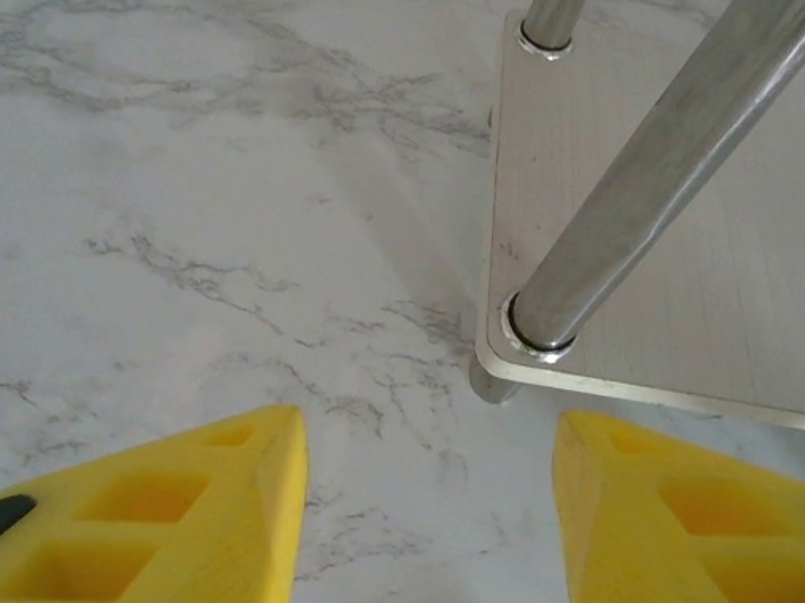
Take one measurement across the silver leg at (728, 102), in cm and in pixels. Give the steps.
Physical size ~ 1.9 cm
Opposite edges: (684, 65), (754, 123)
Apparent size = sqrt((754 - 684)**2 + (123 - 65)**2) = 91 px
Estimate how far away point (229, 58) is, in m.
0.359
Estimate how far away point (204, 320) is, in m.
0.277
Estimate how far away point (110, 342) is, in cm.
26.4
